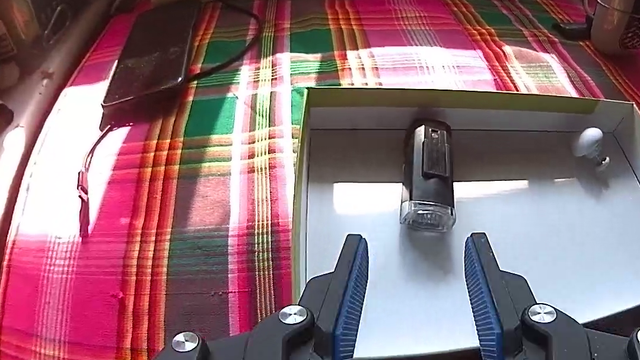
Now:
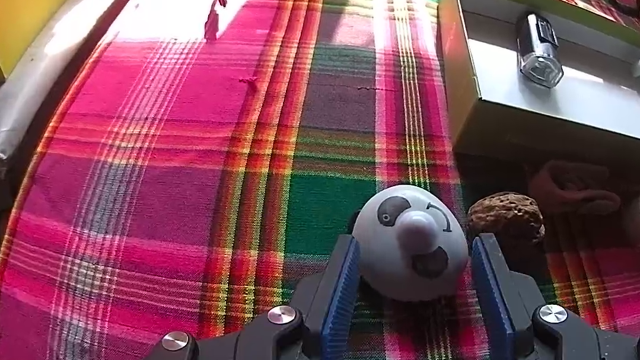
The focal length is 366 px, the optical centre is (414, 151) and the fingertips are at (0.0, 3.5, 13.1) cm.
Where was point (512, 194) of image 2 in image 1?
out of view
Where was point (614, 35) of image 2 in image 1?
[545, 109]
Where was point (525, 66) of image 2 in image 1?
[406, 217]
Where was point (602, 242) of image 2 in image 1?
out of view
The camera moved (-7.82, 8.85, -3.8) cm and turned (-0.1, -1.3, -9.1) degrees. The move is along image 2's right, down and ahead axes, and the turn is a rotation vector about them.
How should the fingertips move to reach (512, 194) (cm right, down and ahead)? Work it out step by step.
In image 1: out of view, so can't triangulate
Depth ≈ 14.0 cm
Right of the camera ≈ 3.9 cm
Down from the camera ≈ 1.7 cm
Offset = (right, down, depth) - fingertips = (3.9, 1.7, 14.0) - (0.0, 3.5, 13.1) = (3.9, -1.8, 0.9) cm
If I closed now, would that point be between the fingertips? maybe
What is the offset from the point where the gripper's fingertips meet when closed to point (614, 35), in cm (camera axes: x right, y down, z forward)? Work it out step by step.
In image 1: (545, 109)
Lens distortion: too large to triangulate
Depth ≈ 27.9 cm
Right of the camera ≈ 17.8 cm
Down from the camera ≈ -10.3 cm
Offset = (right, down, depth) - fingertips = (17.8, -10.3, 27.9) - (0.0, 3.5, 13.1) = (17.8, -13.8, 14.8) cm
If I closed now, would that point be between the fingertips? no
